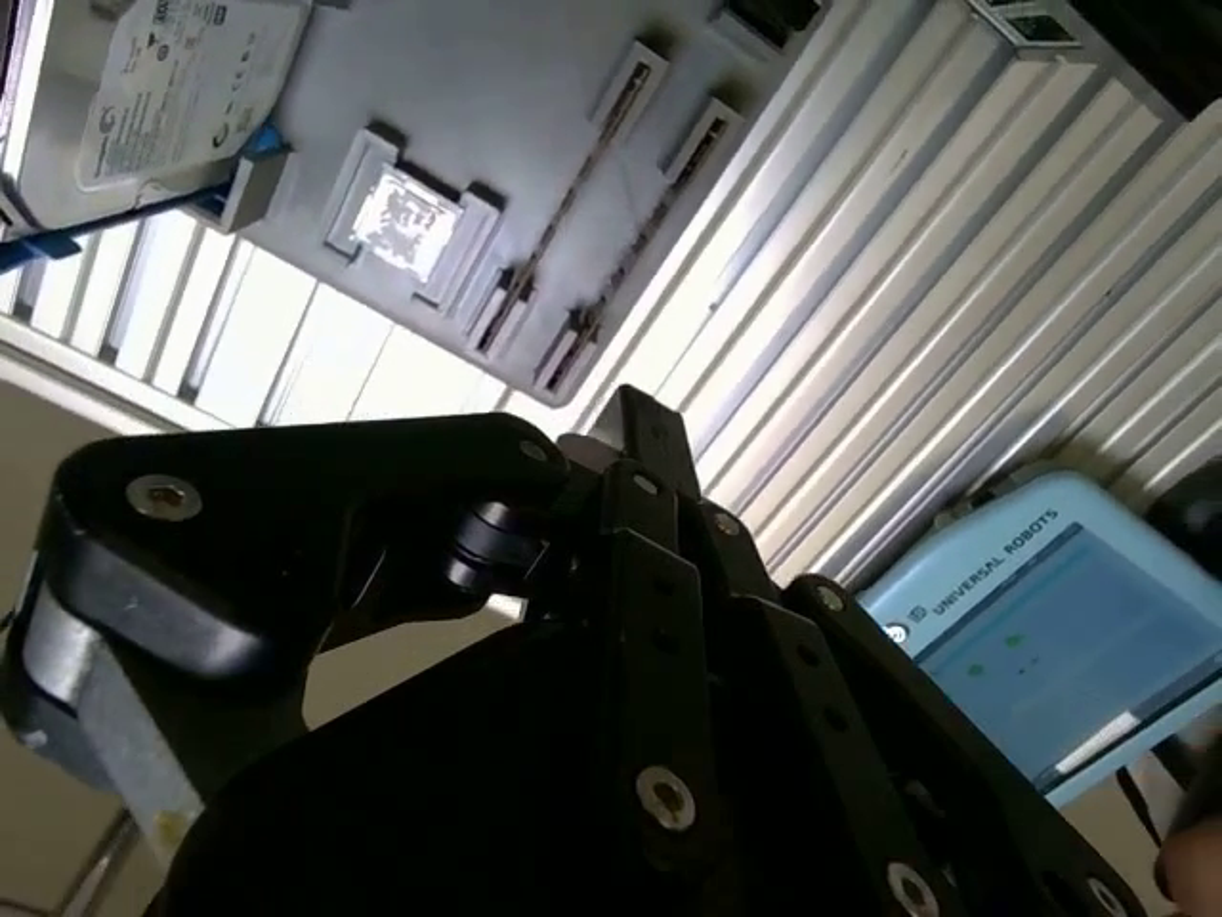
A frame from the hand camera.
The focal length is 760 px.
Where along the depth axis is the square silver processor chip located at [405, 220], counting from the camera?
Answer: 12.6 inches
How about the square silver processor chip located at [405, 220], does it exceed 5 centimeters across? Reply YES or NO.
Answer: NO
